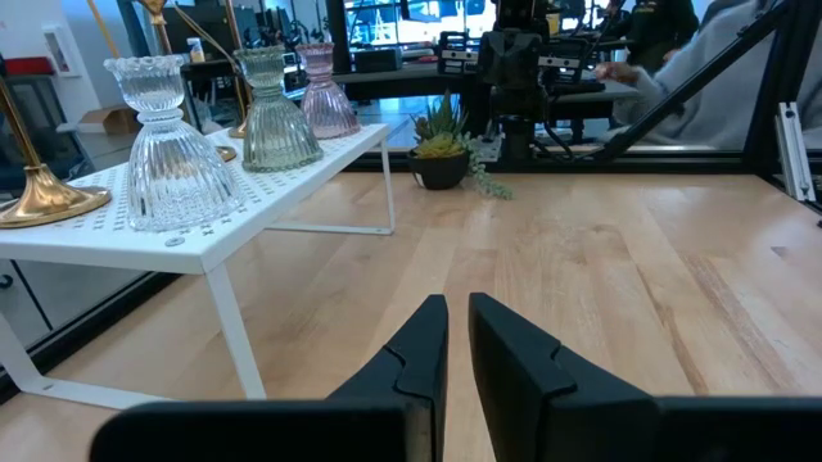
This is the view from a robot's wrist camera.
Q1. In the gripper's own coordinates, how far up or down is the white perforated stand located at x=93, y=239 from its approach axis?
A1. 2.7 centimetres down

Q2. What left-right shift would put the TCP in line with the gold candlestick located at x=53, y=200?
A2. 24.5 centimetres to the left

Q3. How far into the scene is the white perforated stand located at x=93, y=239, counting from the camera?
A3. 23.4 centimetres

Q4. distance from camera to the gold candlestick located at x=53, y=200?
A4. 26.7 centimetres

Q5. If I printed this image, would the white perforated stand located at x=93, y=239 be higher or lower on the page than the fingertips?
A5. higher

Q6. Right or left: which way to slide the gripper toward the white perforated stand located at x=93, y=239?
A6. left

